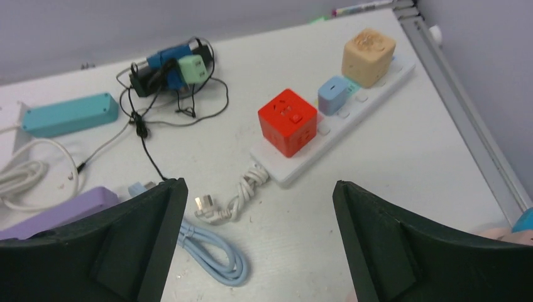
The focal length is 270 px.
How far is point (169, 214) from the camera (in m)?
0.127
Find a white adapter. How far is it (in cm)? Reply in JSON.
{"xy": [16, 138], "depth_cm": 49.6}
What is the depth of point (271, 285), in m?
0.347
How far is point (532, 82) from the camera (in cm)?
35.8
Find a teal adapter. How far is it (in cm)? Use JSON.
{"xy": [73, 116], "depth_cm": 49.2}
